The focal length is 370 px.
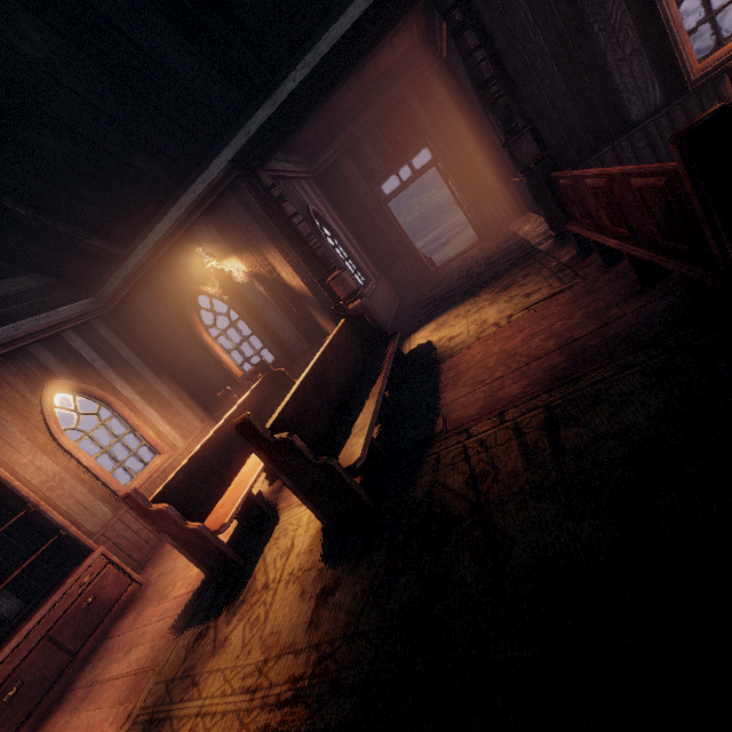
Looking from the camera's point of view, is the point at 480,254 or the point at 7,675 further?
the point at 480,254

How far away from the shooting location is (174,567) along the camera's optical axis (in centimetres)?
486

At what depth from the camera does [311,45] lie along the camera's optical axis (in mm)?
4938

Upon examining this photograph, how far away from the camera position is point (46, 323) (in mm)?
6234

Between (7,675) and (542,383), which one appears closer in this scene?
(542,383)

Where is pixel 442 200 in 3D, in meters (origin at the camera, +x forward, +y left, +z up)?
(32.88, -6.83, 14.85)

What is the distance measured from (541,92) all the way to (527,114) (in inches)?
10.7

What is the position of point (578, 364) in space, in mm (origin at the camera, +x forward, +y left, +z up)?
(2969, -1721, 14)

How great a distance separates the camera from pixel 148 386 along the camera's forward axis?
7285 millimetres

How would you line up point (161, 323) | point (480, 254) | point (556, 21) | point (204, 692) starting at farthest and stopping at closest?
point (480, 254)
point (161, 323)
point (556, 21)
point (204, 692)

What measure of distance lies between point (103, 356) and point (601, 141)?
342 inches

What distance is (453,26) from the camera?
4.59 m

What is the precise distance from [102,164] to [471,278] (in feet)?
20.6

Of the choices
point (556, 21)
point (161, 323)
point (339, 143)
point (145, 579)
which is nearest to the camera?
point (556, 21)

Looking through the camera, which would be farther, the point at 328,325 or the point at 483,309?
the point at 328,325

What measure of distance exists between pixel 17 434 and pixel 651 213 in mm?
7726

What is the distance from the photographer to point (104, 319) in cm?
723

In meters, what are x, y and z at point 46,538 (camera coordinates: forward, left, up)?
(4.94, 4.32, -2.32)

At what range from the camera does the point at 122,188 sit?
5.83 m

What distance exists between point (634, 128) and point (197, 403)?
28.7 ft

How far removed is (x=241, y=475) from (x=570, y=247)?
211 inches

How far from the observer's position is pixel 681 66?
4262mm

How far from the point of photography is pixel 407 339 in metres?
6.47
